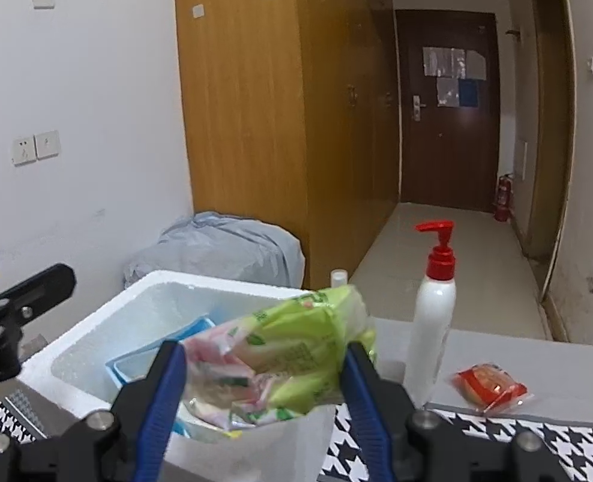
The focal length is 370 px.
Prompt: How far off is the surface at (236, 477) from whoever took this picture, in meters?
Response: 0.132 m

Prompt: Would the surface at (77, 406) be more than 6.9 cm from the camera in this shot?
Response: yes

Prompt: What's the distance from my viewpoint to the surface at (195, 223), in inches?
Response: 64.8 in

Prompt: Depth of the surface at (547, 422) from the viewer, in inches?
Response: 11.9 in

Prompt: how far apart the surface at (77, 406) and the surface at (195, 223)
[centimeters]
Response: 153.3 cm

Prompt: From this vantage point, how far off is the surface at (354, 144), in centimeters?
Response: 205.2 cm

